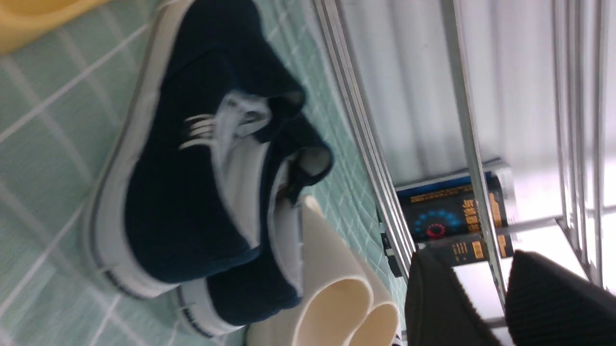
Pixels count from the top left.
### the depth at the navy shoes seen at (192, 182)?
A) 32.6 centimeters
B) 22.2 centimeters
B)

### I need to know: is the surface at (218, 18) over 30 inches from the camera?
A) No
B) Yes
A)

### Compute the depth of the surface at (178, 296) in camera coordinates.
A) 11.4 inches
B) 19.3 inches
A)

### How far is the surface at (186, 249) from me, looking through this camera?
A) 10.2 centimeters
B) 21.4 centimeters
B)

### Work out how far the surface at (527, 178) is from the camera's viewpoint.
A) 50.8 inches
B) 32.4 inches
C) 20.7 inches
B)

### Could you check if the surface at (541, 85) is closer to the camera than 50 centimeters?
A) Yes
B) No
B)

